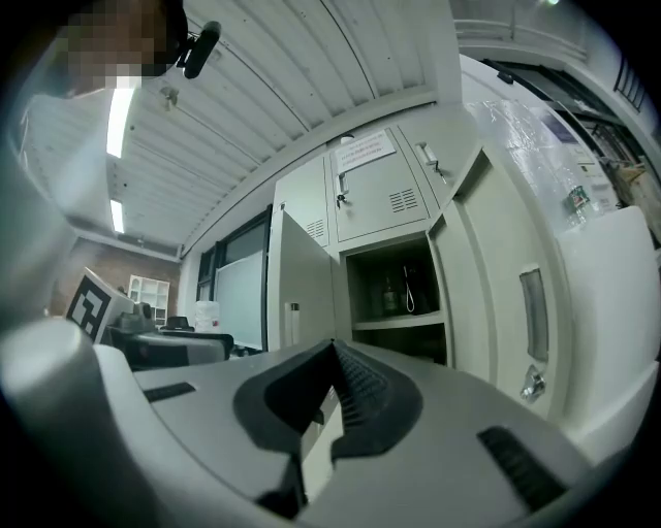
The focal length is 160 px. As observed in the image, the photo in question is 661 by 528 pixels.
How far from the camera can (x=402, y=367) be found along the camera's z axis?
63mm

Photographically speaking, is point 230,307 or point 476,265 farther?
point 230,307

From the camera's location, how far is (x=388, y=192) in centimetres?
41.6

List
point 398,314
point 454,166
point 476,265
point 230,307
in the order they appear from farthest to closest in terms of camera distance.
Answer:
point 230,307
point 398,314
point 454,166
point 476,265

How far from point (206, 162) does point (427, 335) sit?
8.801ft

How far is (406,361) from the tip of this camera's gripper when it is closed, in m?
0.058

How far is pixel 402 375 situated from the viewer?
56mm

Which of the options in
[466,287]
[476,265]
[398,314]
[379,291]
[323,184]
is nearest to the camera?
[476,265]

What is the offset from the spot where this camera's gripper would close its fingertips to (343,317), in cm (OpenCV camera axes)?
(3.4, 8.9, 29.9)

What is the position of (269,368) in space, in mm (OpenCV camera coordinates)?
(-29, 48, 61)

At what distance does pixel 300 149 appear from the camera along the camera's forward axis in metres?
1.392

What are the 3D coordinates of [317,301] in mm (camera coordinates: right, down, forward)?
(-33, 79, 324)

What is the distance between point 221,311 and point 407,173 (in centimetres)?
309.7

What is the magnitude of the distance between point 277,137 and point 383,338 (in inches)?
80.51

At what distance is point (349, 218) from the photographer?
0.462 meters

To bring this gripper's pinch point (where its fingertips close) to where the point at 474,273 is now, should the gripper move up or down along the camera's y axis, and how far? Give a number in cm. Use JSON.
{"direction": "up", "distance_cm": 3.9}

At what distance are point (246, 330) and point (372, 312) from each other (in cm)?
190.8

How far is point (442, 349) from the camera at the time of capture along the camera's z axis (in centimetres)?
53.9

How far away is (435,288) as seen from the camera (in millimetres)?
486

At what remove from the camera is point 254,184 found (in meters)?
1.723

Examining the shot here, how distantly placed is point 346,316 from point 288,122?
1837mm

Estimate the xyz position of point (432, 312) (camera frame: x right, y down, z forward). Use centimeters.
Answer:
(32.5, 16.0, 45.2)

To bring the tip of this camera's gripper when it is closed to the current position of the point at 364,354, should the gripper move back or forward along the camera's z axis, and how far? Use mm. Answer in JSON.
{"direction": "back", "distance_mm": 22}

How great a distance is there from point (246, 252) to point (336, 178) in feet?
7.469

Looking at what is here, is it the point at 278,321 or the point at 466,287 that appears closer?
the point at 278,321

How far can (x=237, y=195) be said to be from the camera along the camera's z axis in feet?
6.294

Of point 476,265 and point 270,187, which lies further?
point 270,187
